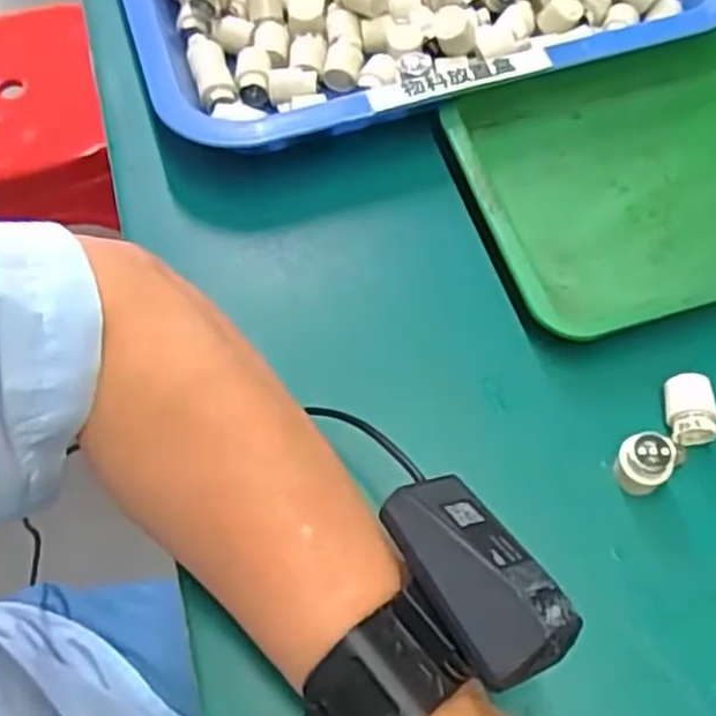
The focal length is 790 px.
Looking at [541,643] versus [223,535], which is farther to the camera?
[223,535]

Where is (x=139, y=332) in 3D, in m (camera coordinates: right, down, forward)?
(-0.079, -0.010, 0.292)

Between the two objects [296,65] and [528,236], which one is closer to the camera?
[528,236]

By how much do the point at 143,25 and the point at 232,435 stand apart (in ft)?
0.94

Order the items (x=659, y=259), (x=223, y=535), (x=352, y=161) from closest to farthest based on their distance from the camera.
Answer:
(x=223, y=535)
(x=659, y=259)
(x=352, y=161)

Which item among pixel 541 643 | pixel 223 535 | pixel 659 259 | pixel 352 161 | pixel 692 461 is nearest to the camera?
pixel 541 643

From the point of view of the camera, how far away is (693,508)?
0.33 m

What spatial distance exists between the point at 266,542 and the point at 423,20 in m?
0.32

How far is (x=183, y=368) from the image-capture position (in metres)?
0.29

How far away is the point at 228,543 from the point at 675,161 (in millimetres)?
310

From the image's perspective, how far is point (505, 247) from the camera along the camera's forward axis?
0.38m

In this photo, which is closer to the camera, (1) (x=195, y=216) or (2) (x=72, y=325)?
(2) (x=72, y=325)

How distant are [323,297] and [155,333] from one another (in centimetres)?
11.8

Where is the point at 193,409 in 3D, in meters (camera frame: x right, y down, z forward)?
(-0.058, 0.018, 0.283)

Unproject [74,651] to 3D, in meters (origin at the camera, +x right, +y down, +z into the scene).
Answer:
(-0.161, 0.166, 0.468)

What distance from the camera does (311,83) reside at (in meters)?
0.43

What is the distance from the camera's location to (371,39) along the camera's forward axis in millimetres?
444

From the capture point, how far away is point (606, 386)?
35.7cm

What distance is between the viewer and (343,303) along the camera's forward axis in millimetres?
393

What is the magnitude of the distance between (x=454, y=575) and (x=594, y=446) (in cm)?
12.4

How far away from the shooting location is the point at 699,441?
0.34 metres

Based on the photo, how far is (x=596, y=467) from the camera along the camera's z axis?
343 mm

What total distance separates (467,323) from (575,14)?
206mm
